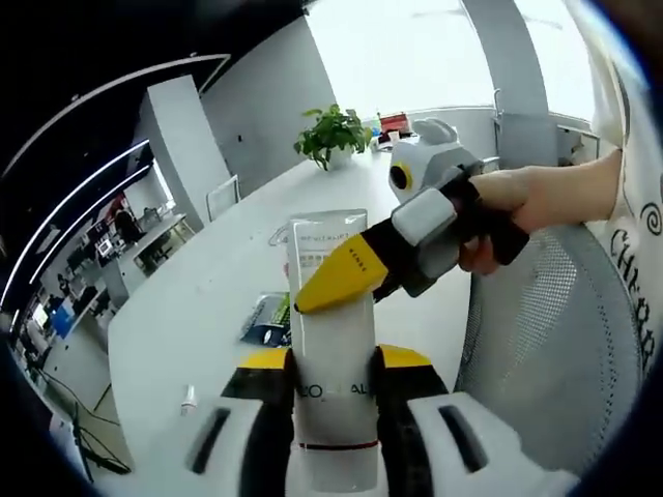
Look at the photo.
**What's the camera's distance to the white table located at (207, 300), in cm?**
46.3 cm

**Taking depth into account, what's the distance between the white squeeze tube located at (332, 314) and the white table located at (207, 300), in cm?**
48.3 cm

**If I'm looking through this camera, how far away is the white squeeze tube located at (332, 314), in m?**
0.109 m

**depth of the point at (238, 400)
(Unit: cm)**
5.6 cm

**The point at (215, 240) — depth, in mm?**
791 mm

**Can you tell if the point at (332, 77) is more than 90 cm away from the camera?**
yes

